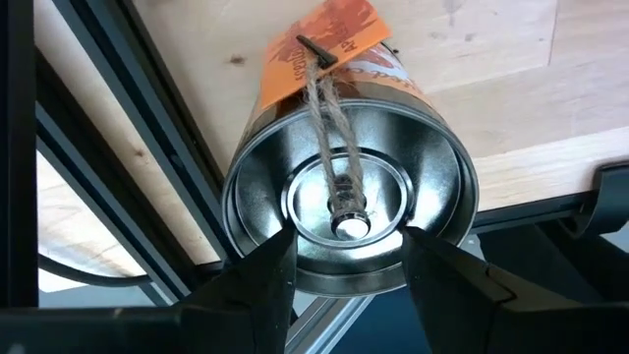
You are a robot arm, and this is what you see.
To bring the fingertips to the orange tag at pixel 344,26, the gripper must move 0.00 m to the left, 0.07 m up and 0.02 m forward.
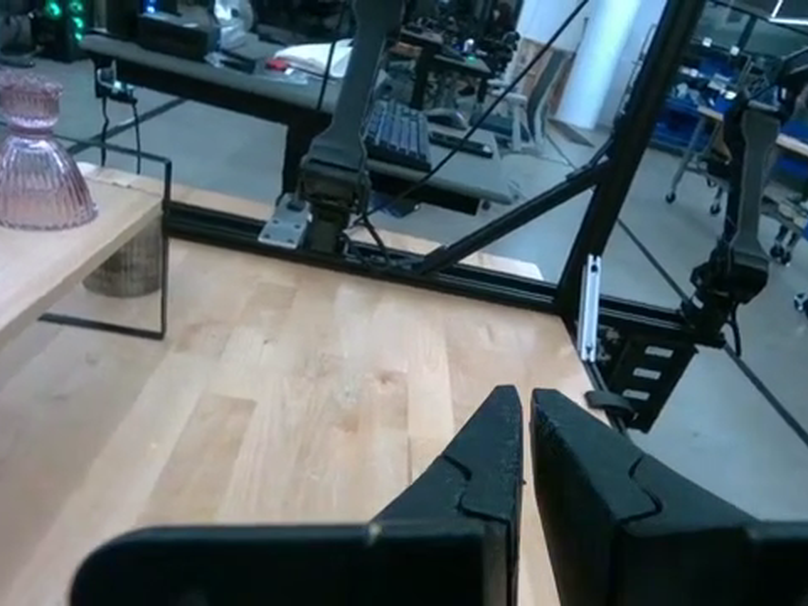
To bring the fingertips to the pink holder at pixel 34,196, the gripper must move 0.31 m to the left, 0.00 m up and 0.27 m forward.
